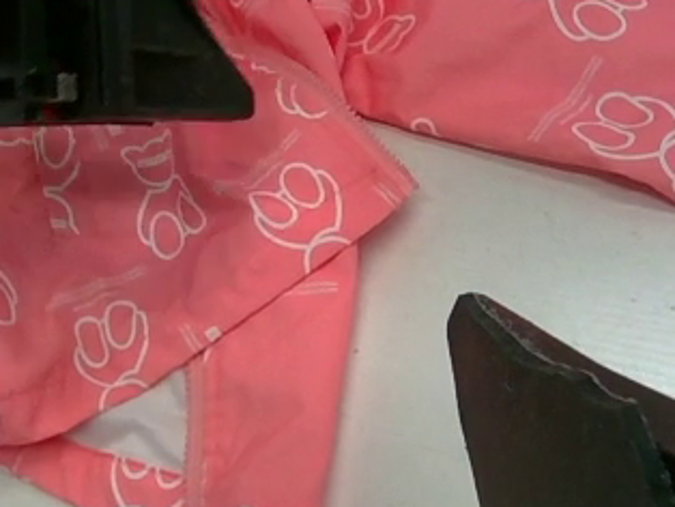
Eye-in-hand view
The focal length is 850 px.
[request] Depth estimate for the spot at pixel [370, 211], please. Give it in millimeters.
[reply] 368 mm.
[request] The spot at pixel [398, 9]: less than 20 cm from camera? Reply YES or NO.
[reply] NO
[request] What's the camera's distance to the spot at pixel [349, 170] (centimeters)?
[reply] The camera is 37.4 cm from the spot at pixel [349, 170].
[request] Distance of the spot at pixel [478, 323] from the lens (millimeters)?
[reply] 141 mm.
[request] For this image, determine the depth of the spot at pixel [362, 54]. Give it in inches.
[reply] 16.5 in or so.
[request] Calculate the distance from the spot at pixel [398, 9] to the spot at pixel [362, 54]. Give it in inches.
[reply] About 1.1 in.
